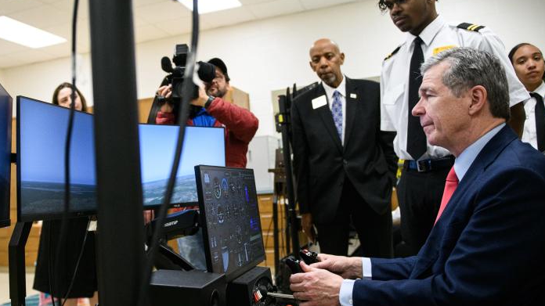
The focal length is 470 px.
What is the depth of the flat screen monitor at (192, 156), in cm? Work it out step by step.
Endpoints: (140, 164), (225, 164)
Real size ~ 28.1 cm
Size in the image = 225 - 140 = 85 px
Distance from the camera = focal length * real size / size in the image = 470 * 28.1 / 85 = 155.4 cm
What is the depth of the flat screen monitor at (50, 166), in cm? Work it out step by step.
Endpoints: (49, 103), (51, 218)
Real size ~ 27.3 cm
Size in the image = sqrt((51 - 49)**2 + (218 - 103)**2) = 115 px
Distance from the camera = focal length * real size / size in the image = 470 * 27.3 / 115 = 111.6 cm
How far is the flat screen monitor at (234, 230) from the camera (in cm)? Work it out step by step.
Endpoints: (216, 166), (232, 279)
Real size ~ 28.4 cm
Size in the image = sqrt((232 - 216)**2 + (279 - 166)**2) = 114 px
Distance from the camera = focal length * real size / size in the image = 470 * 28.4 / 114 = 117.1 cm
